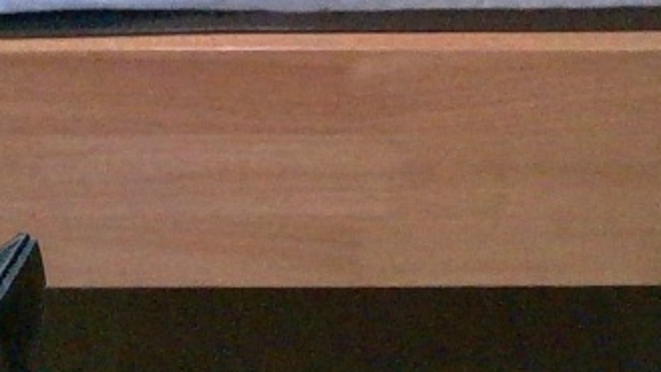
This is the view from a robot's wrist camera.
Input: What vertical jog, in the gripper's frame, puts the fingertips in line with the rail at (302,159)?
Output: 0.177 meters down
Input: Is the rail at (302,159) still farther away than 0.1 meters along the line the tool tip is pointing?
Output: Yes
